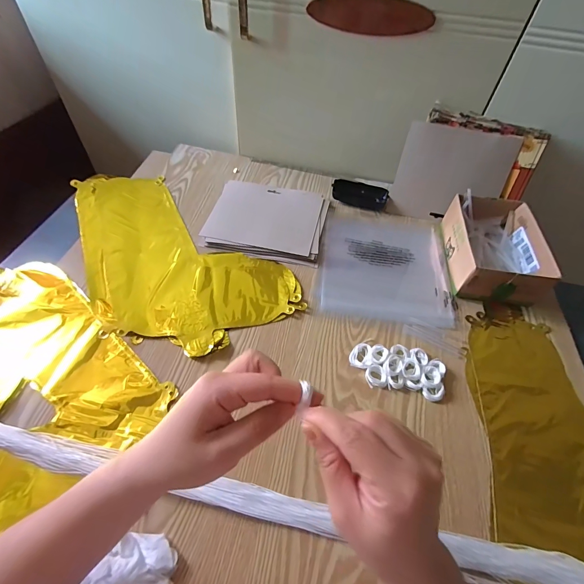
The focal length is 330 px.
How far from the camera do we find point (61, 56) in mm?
776

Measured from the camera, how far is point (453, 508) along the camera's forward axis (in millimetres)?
352

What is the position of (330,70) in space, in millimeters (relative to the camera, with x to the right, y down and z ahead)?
(70, -406, 603)

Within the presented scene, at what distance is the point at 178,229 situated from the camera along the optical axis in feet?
1.933

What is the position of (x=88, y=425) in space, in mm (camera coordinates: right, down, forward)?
(-236, 155, 381)

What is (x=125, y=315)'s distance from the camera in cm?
46.4

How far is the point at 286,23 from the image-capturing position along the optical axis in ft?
1.810

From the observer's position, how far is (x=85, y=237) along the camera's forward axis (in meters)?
0.548

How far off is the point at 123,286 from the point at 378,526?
464mm

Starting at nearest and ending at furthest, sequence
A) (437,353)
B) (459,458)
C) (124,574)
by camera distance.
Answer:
(124,574)
(459,458)
(437,353)

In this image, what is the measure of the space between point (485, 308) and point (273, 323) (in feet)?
1.112

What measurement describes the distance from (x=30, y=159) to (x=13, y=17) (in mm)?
330

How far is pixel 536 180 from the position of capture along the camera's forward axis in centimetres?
73.4

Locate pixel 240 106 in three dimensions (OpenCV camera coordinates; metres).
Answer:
(-0.105, -0.382, 0.675)

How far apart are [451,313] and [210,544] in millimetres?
433

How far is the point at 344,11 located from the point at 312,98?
0.140 metres

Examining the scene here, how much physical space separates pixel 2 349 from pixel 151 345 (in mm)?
189

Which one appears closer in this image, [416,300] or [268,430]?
[268,430]

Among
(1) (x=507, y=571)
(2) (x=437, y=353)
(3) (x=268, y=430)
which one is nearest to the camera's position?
(3) (x=268, y=430)

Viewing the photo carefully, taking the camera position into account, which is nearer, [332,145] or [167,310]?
[167,310]

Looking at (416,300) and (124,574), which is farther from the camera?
(416,300)

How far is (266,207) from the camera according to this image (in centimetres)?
63.3

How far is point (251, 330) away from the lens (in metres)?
0.473
